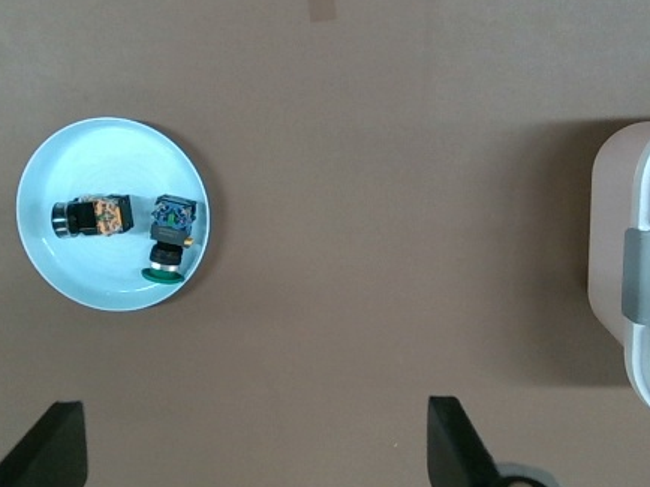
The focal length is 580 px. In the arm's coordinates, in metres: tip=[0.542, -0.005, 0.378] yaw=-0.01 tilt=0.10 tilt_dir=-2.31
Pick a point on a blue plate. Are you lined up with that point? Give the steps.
Blue plate: pixel (107, 155)
Going straight down, the gripper lands at: (313, 190)
Gap right in the image ≈ -0.195 m
Gap up in the image ≈ 0.036 m
Image right, in the arm's axes = (cos(yaw), sin(yaw)) = (cos(-0.01), sin(-0.01)) = (1.000, -0.010)
Image up, in the arm's axes = (-sin(yaw), cos(yaw)) = (0.010, 1.000)
Move = gap right × image right + gap up × image up = -0.195 × (1.000, -0.010) + 0.036 × (0.010, 1.000) = (-0.195, 0.038) m
Target = tip + move = (0.542, -0.005) + (-0.195, 0.038) = (0.347, 0.033) m
Length of the move = √((-0.195)² + 0.038²) = 0.199 m
Lined up (within 0.02 m)? 0.199 ≥ 0.02, so no
